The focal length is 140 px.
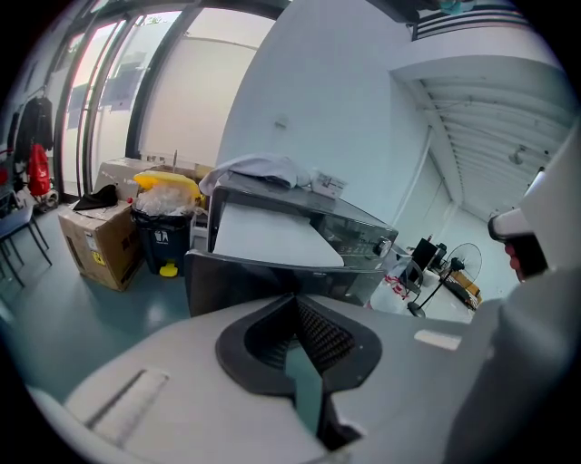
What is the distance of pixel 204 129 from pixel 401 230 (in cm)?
345.1

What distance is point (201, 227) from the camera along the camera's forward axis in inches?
51.34

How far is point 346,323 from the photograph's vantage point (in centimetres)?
6.3

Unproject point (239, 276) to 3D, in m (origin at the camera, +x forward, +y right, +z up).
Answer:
(0.101, -0.041, -0.037)

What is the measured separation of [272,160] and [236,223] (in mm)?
288

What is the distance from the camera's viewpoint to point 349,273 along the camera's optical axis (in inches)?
5.02

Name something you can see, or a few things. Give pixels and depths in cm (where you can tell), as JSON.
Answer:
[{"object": "black bin", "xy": [163, 240], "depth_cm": 65.6}, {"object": "cardboard box", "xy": [95, 246]}, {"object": "crumpled cloth", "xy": [258, 169], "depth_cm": 36.9}]

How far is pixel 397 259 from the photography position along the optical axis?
1334mm

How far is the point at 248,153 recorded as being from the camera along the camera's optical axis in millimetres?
881

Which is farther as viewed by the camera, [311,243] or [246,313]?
[311,243]

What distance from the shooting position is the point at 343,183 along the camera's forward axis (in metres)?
0.539

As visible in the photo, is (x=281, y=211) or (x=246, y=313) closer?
(x=246, y=313)

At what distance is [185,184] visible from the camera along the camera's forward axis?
0.624m

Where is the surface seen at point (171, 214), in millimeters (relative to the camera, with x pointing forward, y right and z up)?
(608, -654, 85)

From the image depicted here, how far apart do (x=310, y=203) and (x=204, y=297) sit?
0.266 meters

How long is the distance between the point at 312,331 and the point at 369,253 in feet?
1.263

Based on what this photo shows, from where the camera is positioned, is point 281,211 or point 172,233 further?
point 172,233

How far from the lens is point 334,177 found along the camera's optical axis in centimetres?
52.3
